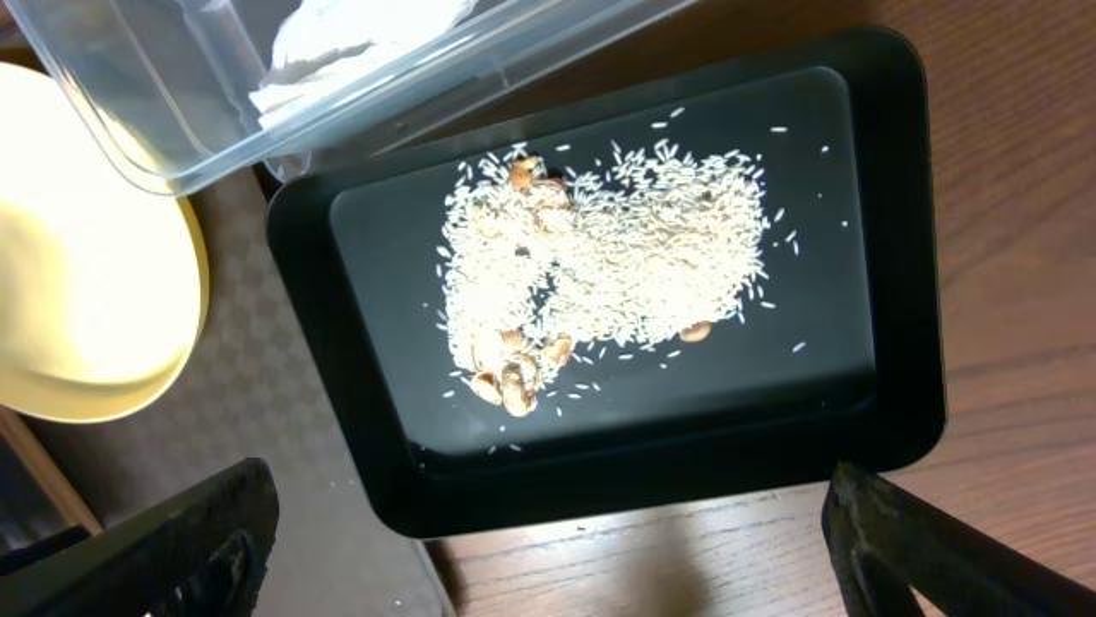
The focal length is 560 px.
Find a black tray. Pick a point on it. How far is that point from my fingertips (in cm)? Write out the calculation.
Where the fingertips would meet: pixel (541, 510), depth ≈ 9.5 cm
Black tray: pixel (737, 422), depth ≈ 29.0 cm
Forward = object depth - fingertip depth = 29.0 - 9.5 = 19.5 cm
Right of the fingertips ≈ 10.2 cm
Down from the fingertips ≈ 2.6 cm
Straight-line distance = sqrt(forward^2 + right^2 + down^2) = sqrt(19.5^2 + 10.2^2 + 2.6^2) = 22.2 cm
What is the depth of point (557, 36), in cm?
24.1
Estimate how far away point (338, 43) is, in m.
0.235
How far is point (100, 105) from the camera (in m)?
0.173
